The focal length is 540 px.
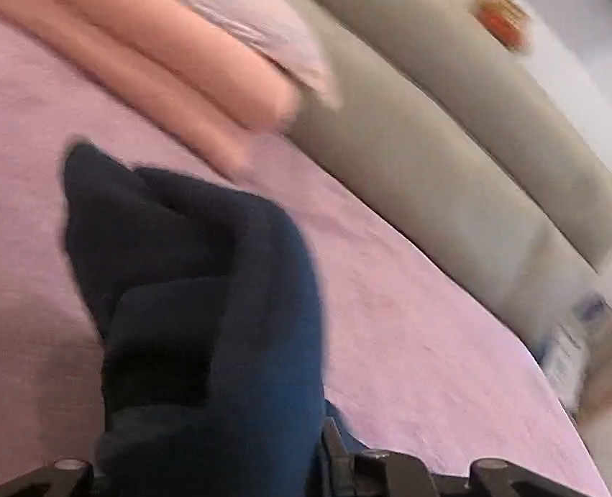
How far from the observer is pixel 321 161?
140.7 centimetres

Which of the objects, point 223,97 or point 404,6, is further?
point 404,6

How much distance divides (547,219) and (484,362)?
74.5 cm

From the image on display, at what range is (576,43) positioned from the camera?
155.1 centimetres

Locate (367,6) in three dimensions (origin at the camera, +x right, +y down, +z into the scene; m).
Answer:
(0.164, -0.644, 1.318)

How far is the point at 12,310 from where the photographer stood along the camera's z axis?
11.97 inches

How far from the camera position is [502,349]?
1.314 m

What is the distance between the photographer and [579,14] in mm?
1513

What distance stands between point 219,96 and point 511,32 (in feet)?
3.508

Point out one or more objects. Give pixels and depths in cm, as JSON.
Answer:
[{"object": "beige padded headboard", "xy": [428, 75], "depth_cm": 140.2}]

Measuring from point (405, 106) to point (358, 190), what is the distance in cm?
26.4

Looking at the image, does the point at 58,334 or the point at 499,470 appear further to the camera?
the point at 58,334

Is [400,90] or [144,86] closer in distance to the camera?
[144,86]

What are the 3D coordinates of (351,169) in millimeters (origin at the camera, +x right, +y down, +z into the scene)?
(120, -211, 1418)

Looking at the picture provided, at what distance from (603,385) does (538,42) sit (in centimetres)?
132.0

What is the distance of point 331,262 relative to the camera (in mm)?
857

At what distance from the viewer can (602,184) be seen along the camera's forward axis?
1.571m

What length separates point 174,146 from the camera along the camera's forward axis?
77.9cm
